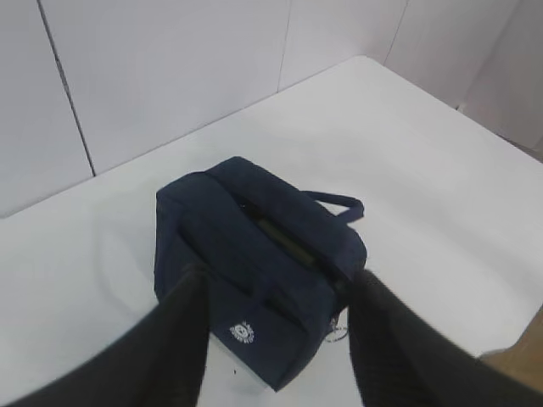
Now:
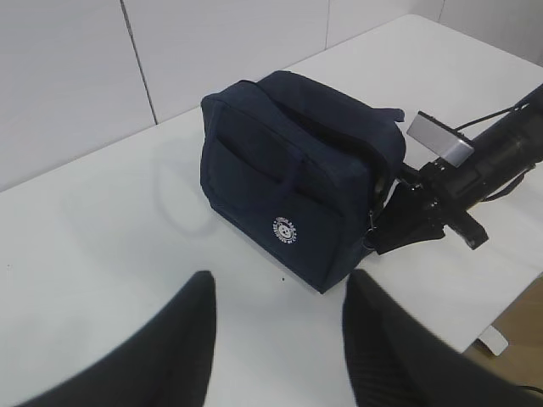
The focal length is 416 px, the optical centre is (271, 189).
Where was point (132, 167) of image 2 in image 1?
[68, 231]
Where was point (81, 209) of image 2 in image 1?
[9, 287]
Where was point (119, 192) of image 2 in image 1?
[53, 264]
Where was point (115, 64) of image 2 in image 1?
[51, 123]
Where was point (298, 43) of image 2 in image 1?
[250, 88]
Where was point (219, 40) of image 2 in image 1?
[169, 90]
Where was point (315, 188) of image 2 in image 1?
[279, 308]
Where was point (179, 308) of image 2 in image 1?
on the gripper
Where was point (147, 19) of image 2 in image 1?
[90, 75]
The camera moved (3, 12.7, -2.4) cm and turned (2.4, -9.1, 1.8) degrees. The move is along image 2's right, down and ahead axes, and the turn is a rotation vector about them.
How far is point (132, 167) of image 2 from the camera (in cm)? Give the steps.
Match in image 1: (68, 231)
Lens distortion: small
Without the rotation = (68, 231) rotated by (-2.4, 9.1, -1.8) degrees = (145, 251)
Parallax in y = 251 − 167 = 84 px
Pixels from centre = 251 − 189 = 62 px
Depth = (focal length × move down − pixels from centre × move ahead) ÷ parallax = (416 × 12.7 − 62 × (-2.4)) ÷ 84 = (5283.2 − (-148.8)) ÷ 84 = 5432 ÷ 84 = 64.7 cm
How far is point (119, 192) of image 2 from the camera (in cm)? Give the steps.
Match in image 1: (53, 264)
Lens distortion: small
Without the rotation = (53, 264) rotated by (-2.4, 9.1, -1.8) degrees = (132, 282)
Parallax in y = 282 − 192 = 90 px
Pixels from centre = 282 − 189 = 93 px
Depth = (focal length × move down − pixels from centre × move ahead) ÷ parallax = (416 × 12.7 − 93 × (-2.4)) ÷ 90 = (5283.2 − (-223.2)) ÷ 90 = 5506.4 ÷ 90 = 61.2 cm
